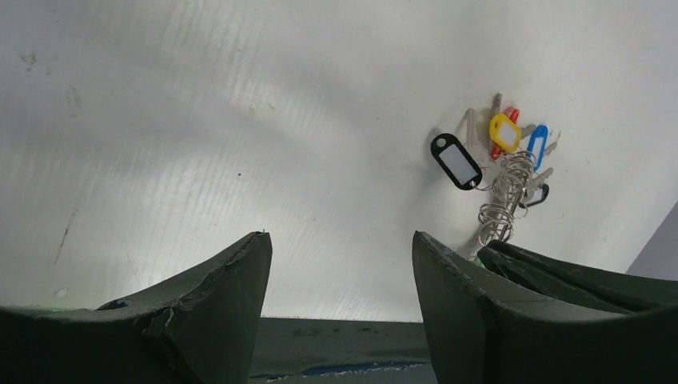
Operator: Would the test x > width / 2 evaluate to true for the yellow tag seen at <504, 131>?
(1) no
(2) yes
Robot: 2
Operator: Is the black tag seen at <450, 154> closer to the image's right edge than to its left edge?
(1) yes
(2) no
Robot: 1
Operator: Would packing the yellow tag seen at <504, 131> away shrink the tally of items left of the gripper in the camera's view?
(1) yes
(2) no
Robot: 2
